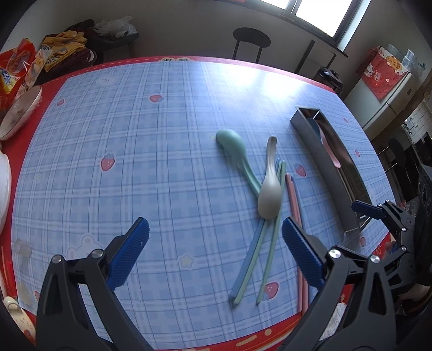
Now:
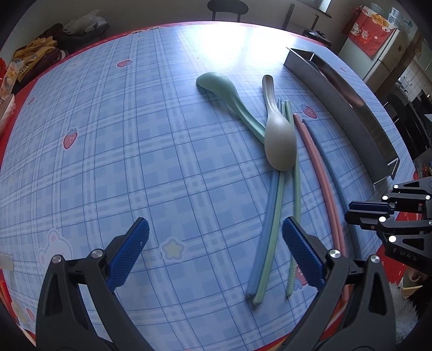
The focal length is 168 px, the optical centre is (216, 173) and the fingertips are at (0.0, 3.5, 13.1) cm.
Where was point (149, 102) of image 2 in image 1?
[178, 148]
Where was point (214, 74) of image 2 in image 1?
[231, 133]
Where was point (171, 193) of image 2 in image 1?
[190, 225]
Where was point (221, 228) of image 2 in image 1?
[220, 251]
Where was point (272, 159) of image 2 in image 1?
[261, 210]
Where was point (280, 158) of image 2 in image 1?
[267, 211]
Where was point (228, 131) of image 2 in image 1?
[234, 185]
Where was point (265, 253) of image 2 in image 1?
[246, 271]
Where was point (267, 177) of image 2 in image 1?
[255, 222]
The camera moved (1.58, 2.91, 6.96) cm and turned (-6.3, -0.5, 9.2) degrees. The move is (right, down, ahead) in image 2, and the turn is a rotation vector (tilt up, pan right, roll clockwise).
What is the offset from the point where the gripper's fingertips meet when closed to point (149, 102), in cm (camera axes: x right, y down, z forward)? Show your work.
Same point in image 1: (178, 148)
Lens distortion: too large to triangulate
Estimated depth ≈ 17.3 cm
Right of the camera ≈ -7.9 cm
Down from the camera ≈ -8.4 cm
From the fingertips = (right, down, depth) - fingertips = (-7.9, -8.4, 17.3) - (0.0, 3.5, 13.1) = (-7.9, -11.9, 4.2) cm
Would closing now pinch that exact spot? no
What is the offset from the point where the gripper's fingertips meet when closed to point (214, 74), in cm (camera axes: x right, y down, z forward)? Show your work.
Same point in image 1: (231, 133)
Lens distortion: too large to triangulate
Estimated depth ≈ 17.9 cm
Right of the camera ≈ -0.2 cm
Down from the camera ≈ -12.1 cm
From the fingertips = (right, down, depth) - fingertips = (-0.2, -12.1, 17.9) - (0.0, 3.5, 13.1) = (-0.2, -15.6, 4.8) cm
Would closing now pinch that exact spot? no
